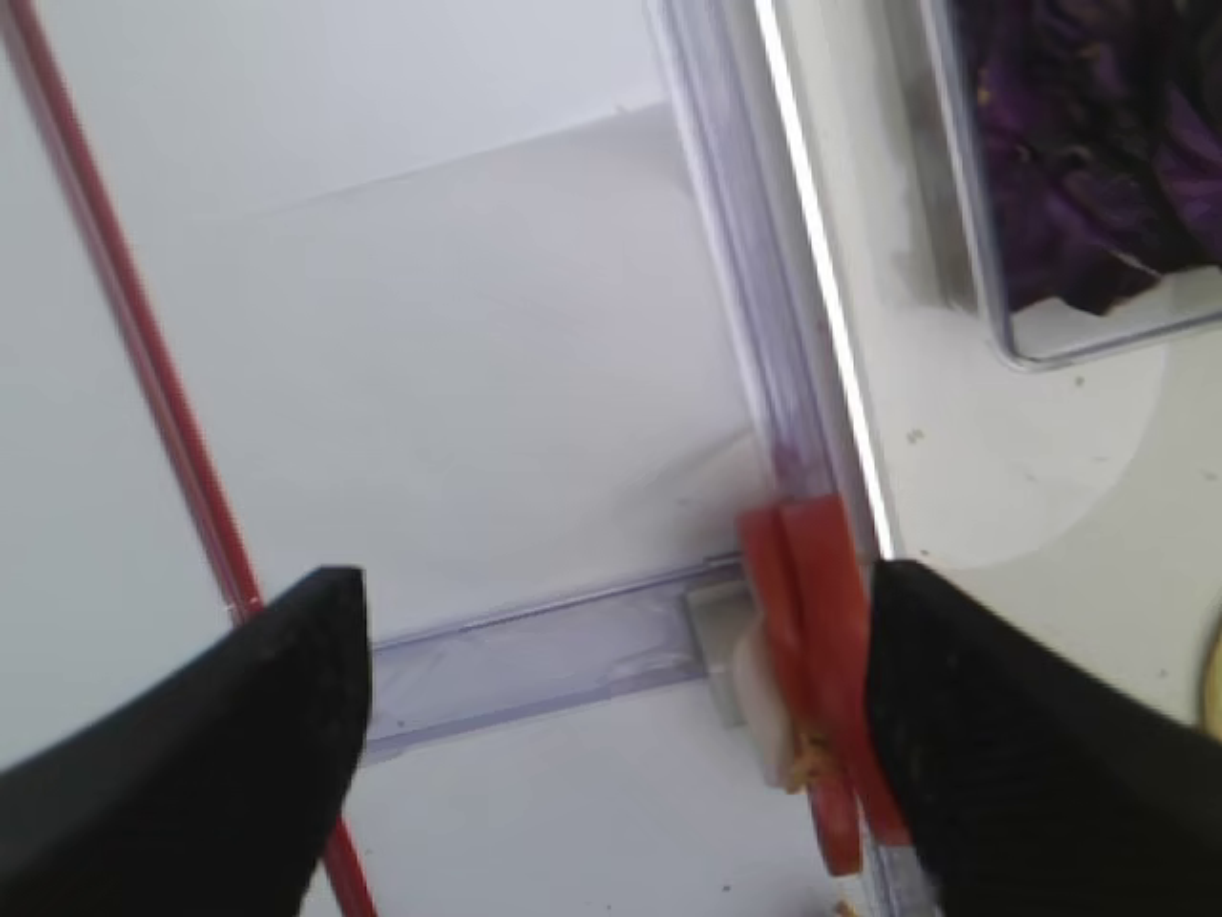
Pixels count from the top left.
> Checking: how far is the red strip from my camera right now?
About 24.2 cm.
